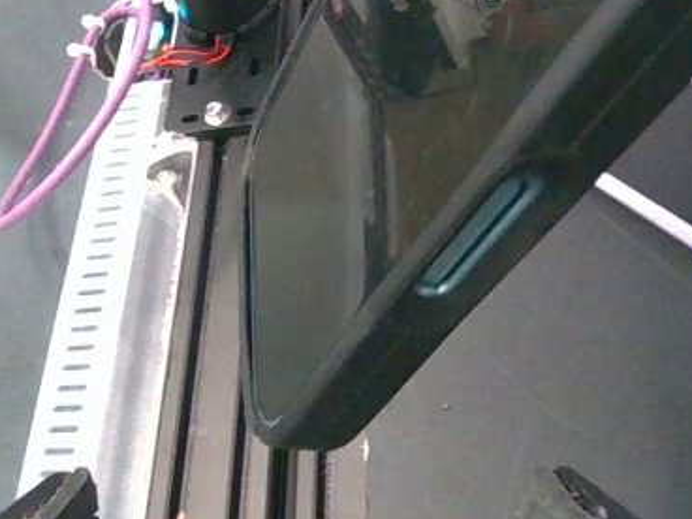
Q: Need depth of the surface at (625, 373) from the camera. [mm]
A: It's roughly 325 millimeters from the lens.
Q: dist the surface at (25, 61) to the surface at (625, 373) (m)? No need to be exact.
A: My estimate is 0.44 meters.
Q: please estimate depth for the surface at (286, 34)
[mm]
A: Approximately 467 millimeters.
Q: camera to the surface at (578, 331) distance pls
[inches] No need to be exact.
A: Roughly 13 inches from the viewpoint.
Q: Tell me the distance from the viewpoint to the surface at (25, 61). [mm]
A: Roughly 516 millimeters.
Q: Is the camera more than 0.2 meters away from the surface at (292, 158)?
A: no
